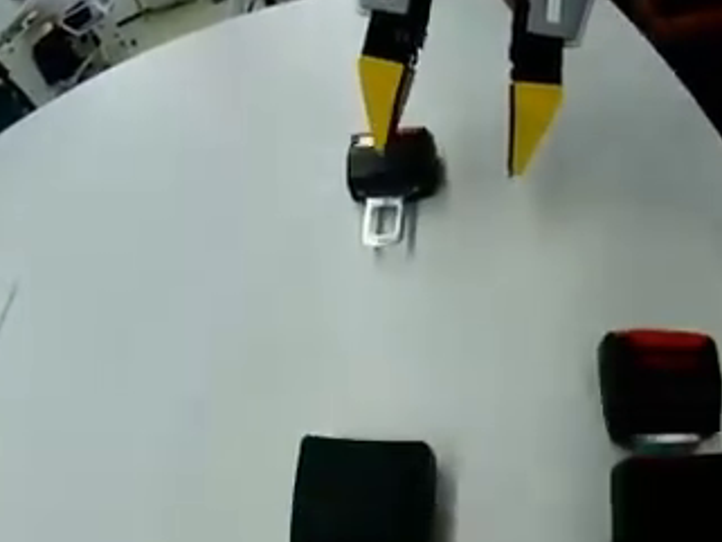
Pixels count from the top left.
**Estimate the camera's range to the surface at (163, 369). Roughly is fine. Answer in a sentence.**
Relative to the camera, the surface at (163, 369) sits at a depth of 24 cm.

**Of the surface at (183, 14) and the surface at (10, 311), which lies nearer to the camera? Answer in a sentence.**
Of the two, the surface at (183, 14) and the surface at (10, 311), the one nearest the camera is the surface at (10, 311).

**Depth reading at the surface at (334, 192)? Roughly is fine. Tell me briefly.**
The surface at (334, 192) is at a depth of 29 cm.

